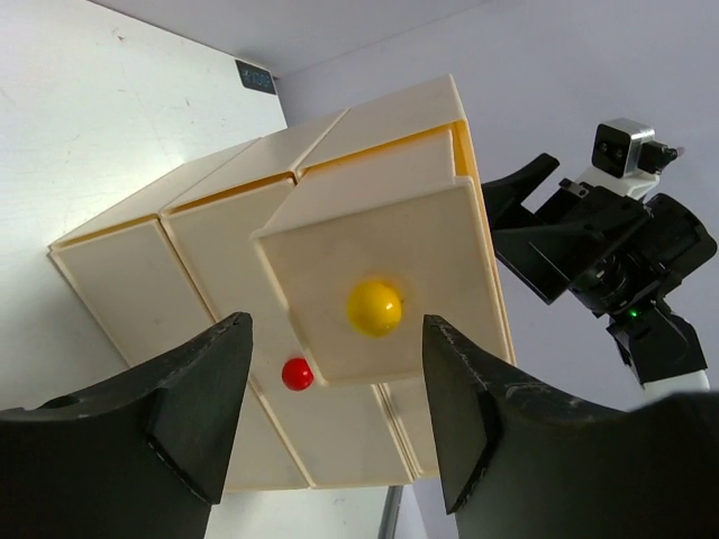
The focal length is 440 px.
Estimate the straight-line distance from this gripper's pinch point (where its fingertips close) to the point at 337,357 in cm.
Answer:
2.9

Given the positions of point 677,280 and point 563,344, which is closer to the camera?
point 677,280

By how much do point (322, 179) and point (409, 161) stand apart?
0.137 ft

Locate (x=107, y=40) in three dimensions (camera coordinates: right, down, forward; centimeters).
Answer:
(-18.7, -17.9, 33.5)

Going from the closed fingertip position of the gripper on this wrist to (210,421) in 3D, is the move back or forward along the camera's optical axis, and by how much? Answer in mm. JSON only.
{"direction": "back", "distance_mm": 42}

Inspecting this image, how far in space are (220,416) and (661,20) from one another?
73.4 centimetres

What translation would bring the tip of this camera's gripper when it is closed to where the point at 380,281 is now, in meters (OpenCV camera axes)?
(0.015, -0.014, 0.003)

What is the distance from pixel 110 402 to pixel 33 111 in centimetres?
26.9

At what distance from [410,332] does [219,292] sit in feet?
0.42

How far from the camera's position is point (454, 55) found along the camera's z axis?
640 millimetres

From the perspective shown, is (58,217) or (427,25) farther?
(427,25)

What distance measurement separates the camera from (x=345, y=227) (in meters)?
0.14

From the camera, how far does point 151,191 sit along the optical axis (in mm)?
310

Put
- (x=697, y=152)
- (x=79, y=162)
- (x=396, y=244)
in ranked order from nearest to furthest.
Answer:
(x=396, y=244), (x=79, y=162), (x=697, y=152)

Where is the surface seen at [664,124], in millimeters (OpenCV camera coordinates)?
(434, -208, 604)

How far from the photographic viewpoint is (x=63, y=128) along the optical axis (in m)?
0.28

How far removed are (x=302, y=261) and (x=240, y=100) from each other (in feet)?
1.46

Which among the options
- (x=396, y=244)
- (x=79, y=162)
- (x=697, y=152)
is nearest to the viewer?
(x=396, y=244)

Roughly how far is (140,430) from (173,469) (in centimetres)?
1.8

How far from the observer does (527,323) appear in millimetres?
729

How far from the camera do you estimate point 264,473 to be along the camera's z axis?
328 millimetres

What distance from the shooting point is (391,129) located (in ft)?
0.71

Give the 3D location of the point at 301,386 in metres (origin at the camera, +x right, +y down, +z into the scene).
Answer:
(-0.029, 0.067, 0.261)

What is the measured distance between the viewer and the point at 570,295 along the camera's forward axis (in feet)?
2.30

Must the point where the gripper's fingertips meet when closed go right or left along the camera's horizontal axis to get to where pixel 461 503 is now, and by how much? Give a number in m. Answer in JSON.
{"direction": "right", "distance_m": 0.029}

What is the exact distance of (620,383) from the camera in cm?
72.4

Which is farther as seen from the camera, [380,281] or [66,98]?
[66,98]
